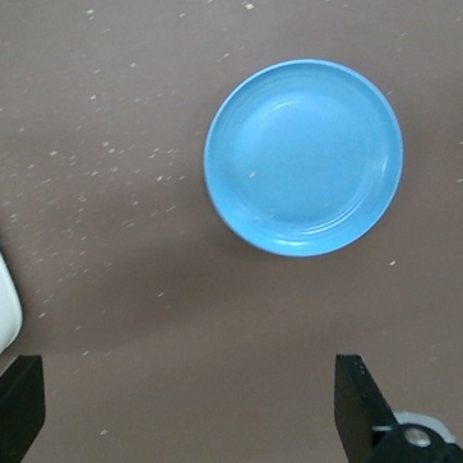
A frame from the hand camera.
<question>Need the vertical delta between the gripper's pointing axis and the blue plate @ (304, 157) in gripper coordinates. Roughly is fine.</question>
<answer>up 5 cm</answer>
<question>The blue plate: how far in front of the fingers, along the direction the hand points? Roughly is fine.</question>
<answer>about 35 cm</answer>
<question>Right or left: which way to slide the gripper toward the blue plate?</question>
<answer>right</answer>
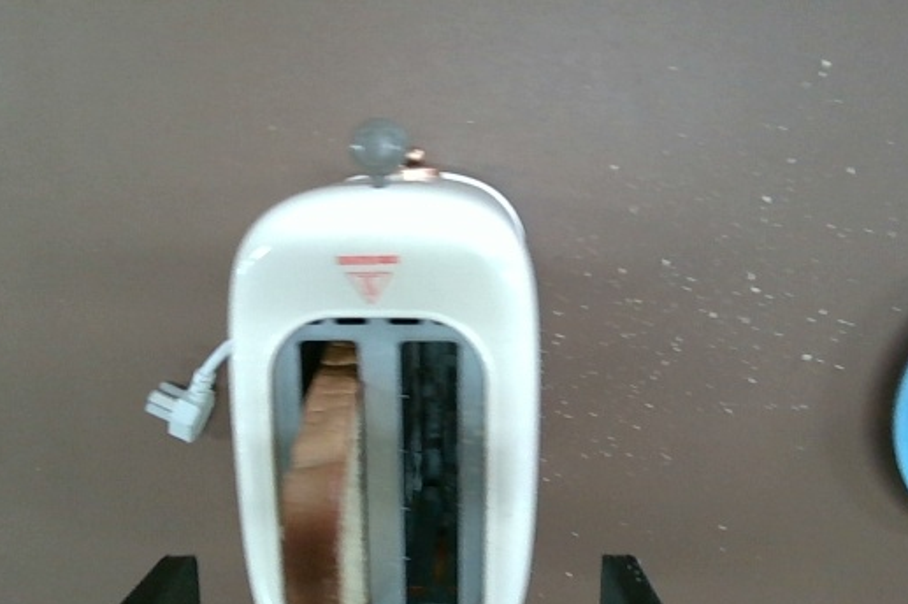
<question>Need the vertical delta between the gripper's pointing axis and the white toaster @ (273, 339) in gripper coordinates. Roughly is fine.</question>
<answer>up 4 cm</answer>
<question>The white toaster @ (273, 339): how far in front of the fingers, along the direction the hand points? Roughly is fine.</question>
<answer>about 11 cm</answer>
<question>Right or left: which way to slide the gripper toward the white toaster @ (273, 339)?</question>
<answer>left</answer>
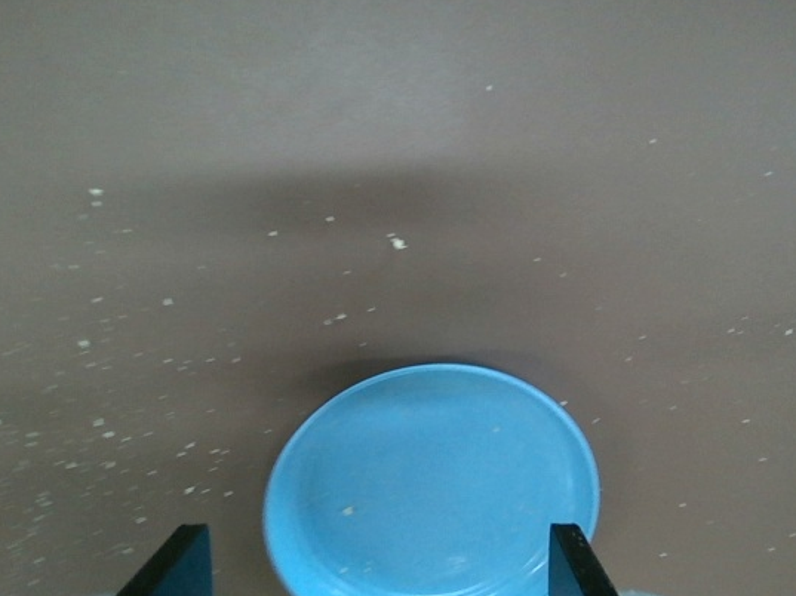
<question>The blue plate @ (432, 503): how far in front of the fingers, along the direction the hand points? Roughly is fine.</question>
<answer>about 19 cm</answer>
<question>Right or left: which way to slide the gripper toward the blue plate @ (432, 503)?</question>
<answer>right</answer>
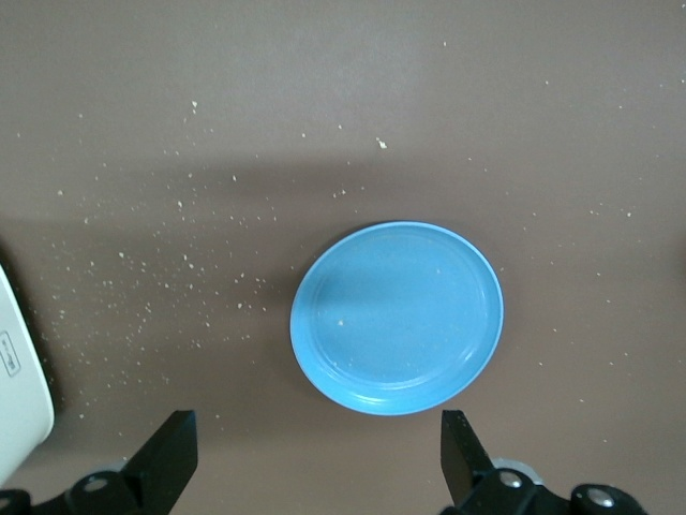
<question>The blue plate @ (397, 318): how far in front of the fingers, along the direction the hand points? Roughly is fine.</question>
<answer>about 24 cm</answer>
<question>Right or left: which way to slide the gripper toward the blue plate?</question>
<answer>right</answer>
